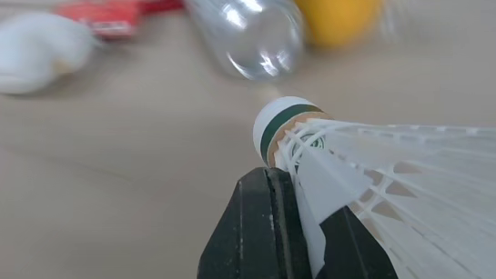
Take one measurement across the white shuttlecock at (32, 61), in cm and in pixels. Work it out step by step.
Physical size ≈ 4.6 cm
Edges: (14, 17), (43, 87)
Size in pixels = sqrt((43 - 14)^2 + (87 - 17)^2) = 76 px
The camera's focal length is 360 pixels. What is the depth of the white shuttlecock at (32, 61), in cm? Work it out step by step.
Depth = focal length * physical size / size in pixels = 360 * 4.6 / 76 = 21.8 cm
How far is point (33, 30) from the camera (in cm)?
21.5
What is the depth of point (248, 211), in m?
0.07
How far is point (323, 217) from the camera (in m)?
0.07
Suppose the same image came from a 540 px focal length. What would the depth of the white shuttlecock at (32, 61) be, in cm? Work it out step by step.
Depth = focal length * physical size / size in pixels = 540 * 4.6 / 76 = 32.7 cm
